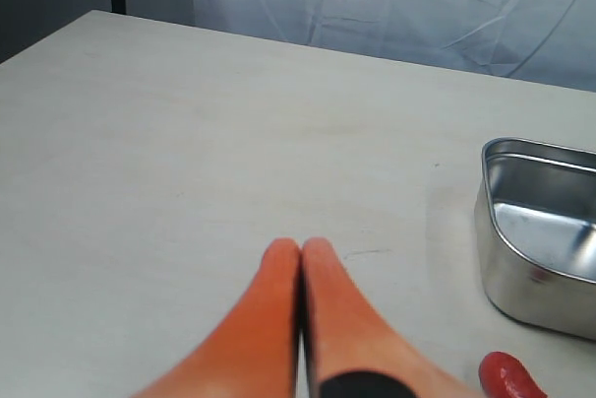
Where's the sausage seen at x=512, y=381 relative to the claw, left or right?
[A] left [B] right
[B] right
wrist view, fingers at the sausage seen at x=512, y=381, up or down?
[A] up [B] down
[B] down
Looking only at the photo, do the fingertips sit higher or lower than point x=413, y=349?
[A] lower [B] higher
[B] higher
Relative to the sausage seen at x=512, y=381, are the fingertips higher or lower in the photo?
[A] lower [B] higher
[B] higher
